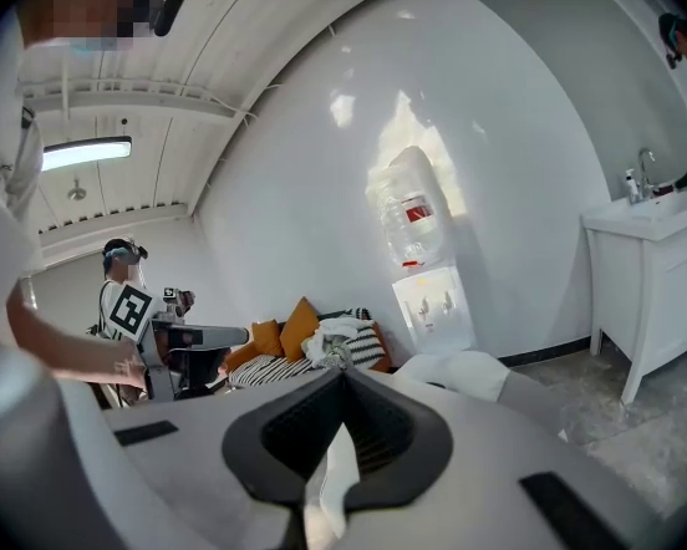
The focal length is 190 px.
Prompt: In the actual world, point [290, 273] is how far from point [288, 341]? Roughly is fine. Write numbers in words.
Response: Sixty-one centimetres.

Prompt: 80 centimetres — is point [274, 350] closer than that to the camera? (yes/no)
Response: No.

Prompt: Any seat in view? (yes/no)
Response: Yes.

